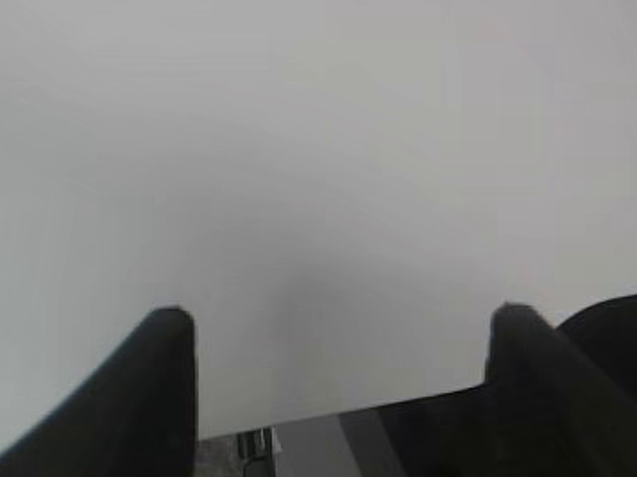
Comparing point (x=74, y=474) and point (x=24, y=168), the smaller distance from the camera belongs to point (x=74, y=474).
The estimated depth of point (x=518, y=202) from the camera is 34.5 centimetres.
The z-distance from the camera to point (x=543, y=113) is 34.2 centimetres.
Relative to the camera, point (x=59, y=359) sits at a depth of 33.2 centimetres.
